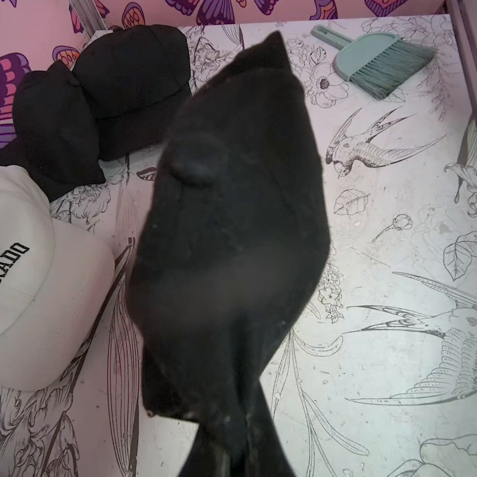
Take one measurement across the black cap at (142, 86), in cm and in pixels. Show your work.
Physical size ≈ 16.1 cm
Endpoints: (88, 103), (190, 72)
Apparent size = √((190 - 88)² + (103 - 72)²) = 107 px
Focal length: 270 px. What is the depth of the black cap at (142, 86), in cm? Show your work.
Depth = focal length × physical size / apparent size = 270 × 16.1 / 107 = 40.6 cm
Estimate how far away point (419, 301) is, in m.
0.273
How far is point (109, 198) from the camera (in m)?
0.390
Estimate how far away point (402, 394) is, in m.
0.242
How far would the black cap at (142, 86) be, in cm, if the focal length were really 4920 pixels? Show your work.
Depth = focal length × physical size / apparent size = 4920 × 16.1 / 107 = 740.3 cm
